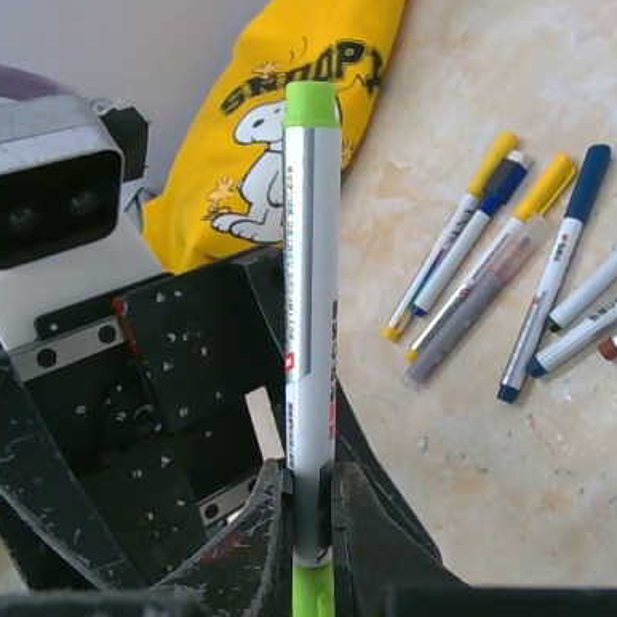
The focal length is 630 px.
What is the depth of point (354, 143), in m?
0.477
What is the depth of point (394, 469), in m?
0.362
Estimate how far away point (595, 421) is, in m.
0.288
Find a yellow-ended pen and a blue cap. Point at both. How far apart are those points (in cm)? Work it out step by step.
Yellow-ended pen: at (505, 139), depth ≈ 36.9 cm
Blue cap: at (598, 155), depth ≈ 32.0 cm
Offset in the image plane ≈ 4.4 cm
Depth offset = 36.9 − 32.0 = 4.9 cm
Total distance = √(offset in the image plane² + depth offset²) = √(4.4² + 4.9²) = 6.6 cm
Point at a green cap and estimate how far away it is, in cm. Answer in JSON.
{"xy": [310, 98], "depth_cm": 10.5}
